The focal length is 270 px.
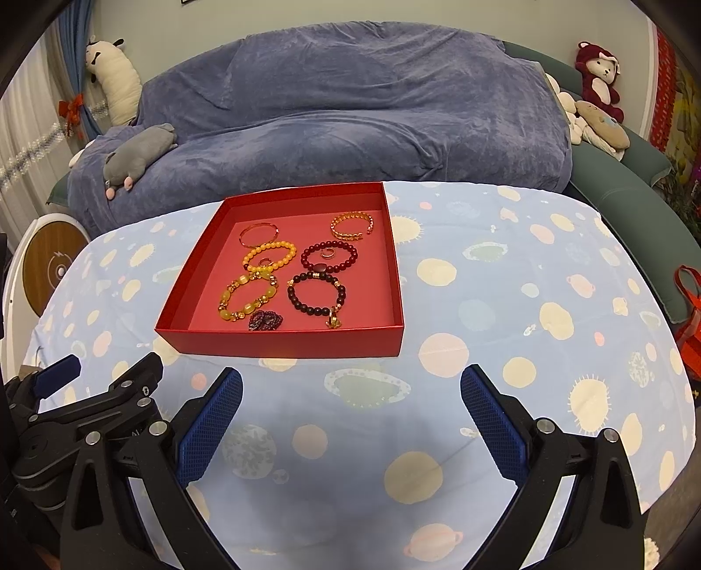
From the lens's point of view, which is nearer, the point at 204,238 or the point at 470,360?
the point at 470,360

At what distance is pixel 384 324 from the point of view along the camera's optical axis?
0.264 meters

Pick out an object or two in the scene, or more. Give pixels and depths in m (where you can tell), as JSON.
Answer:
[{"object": "gold cuff", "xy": [352, 226], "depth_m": 0.367}, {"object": "black bead bracelet", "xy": [316, 294]}, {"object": "thin bangle", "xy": [259, 233]}, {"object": "dark red bead bracelet", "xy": [329, 259]}, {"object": "orange bead bracelet", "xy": [270, 259]}, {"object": "yellow bracelet", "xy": [248, 297]}]

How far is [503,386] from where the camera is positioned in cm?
21.0

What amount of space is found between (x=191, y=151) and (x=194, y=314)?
1000mm

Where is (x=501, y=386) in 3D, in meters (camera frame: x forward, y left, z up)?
(0.211, -0.136, -0.083)

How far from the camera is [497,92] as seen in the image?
2.638ft

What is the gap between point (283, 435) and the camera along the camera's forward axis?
0.201 m

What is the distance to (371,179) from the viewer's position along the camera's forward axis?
2.719 feet

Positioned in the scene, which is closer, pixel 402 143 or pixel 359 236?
pixel 359 236

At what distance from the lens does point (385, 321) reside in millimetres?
266

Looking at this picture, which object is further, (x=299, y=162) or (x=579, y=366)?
(x=299, y=162)

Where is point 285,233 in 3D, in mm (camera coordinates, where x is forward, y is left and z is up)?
(370, 95, 87)

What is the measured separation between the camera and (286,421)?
209 mm

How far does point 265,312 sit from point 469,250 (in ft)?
0.855

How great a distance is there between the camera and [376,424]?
204mm

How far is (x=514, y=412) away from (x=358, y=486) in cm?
15.6

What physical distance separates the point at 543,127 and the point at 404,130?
2.110ft
